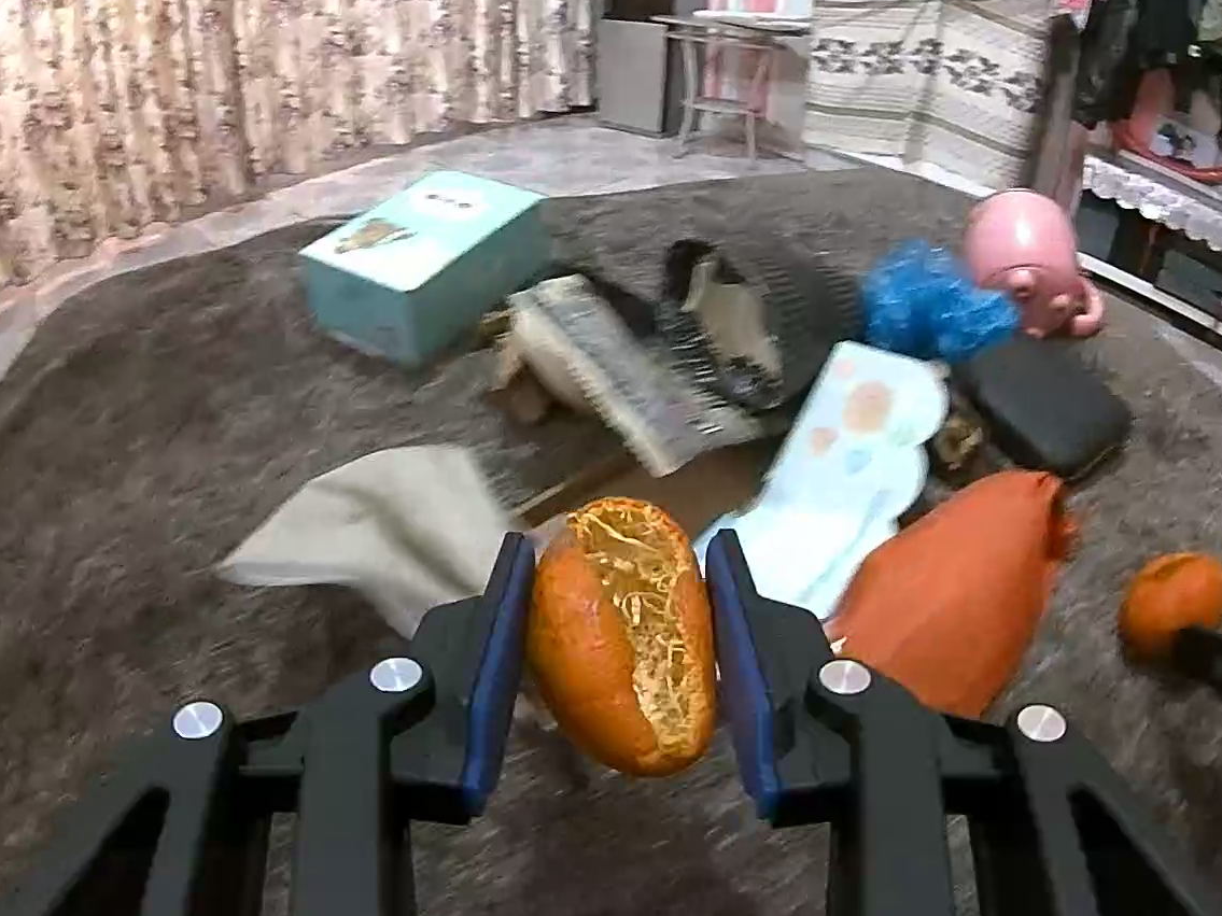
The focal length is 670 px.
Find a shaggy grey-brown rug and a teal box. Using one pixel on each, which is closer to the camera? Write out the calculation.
Shaggy grey-brown rug: at (81, 458), depth ≈ 22.1 cm
Teal box: at (425, 264), depth ≈ 28.1 cm
Depths: 22.1 < 28.1
Closer: shaggy grey-brown rug
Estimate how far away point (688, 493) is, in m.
0.234
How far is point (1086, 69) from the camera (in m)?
1.327
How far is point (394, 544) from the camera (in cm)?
16.9
